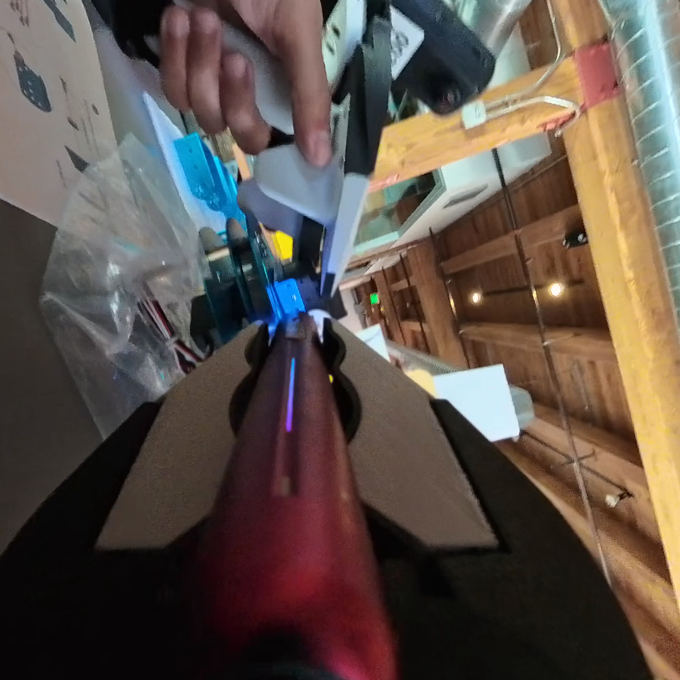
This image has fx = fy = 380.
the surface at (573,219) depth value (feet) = 12.1
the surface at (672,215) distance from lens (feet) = 7.7
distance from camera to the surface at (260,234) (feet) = 0.7
